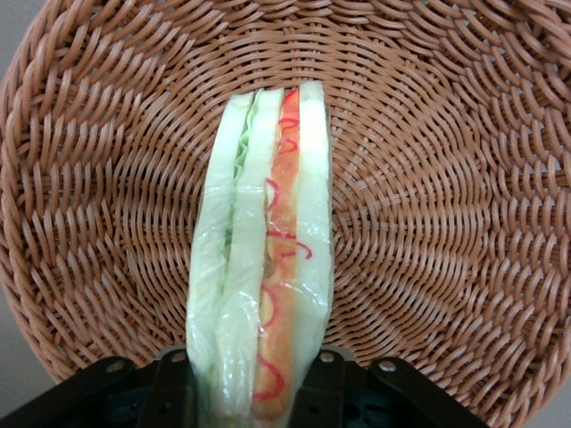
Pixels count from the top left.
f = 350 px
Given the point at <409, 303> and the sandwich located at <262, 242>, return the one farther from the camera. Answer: the point at <409, 303>
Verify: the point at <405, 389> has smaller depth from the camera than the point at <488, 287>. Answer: yes
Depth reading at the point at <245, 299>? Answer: 11.5 cm
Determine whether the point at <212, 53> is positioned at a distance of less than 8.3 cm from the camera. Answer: no
